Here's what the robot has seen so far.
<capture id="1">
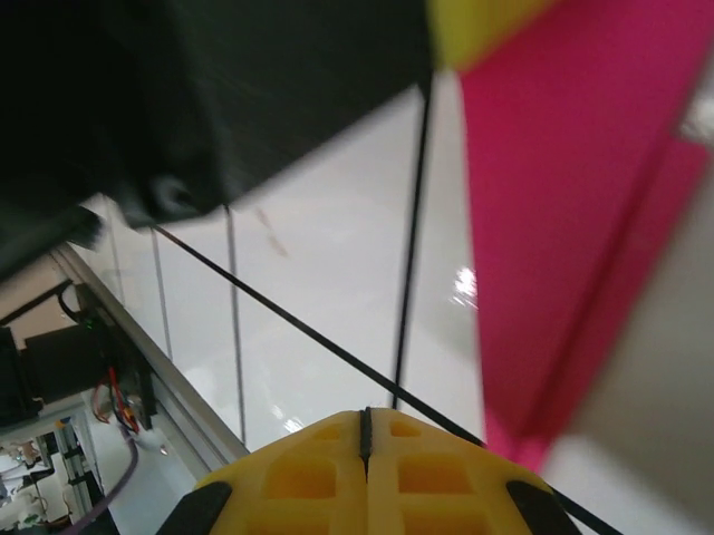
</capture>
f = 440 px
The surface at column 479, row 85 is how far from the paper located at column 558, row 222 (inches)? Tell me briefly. Around 1.3 inches.
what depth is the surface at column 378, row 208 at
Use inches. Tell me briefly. Around 4.8 inches.
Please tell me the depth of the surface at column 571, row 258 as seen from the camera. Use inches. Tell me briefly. Looks like 3.4 inches.
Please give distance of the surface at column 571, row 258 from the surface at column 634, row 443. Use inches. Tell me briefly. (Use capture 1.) Close to 1.5 inches.
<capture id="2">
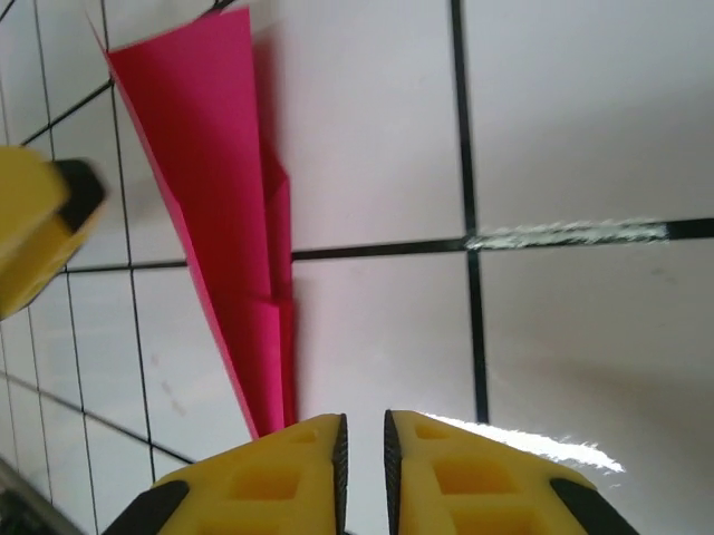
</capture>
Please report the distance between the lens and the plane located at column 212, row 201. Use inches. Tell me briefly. Depth: 6.6 inches.
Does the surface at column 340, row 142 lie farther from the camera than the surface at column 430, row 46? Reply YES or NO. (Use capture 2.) YES.
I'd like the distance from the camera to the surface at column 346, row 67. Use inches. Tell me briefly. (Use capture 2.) Close to 5.4 inches.
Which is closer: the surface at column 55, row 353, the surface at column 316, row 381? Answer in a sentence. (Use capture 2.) I'd say the surface at column 316, row 381.
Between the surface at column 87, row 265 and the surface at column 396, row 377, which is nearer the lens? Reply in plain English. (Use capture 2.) The surface at column 396, row 377, by the look of it.
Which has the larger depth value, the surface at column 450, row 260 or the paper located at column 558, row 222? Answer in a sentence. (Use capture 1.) The surface at column 450, row 260 is deeper.
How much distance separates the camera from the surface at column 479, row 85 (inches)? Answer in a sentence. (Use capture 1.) Its depth is about 3.6 inches.
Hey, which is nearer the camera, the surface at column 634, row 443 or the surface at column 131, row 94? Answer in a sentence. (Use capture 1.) The surface at column 131, row 94 is the nearer one.
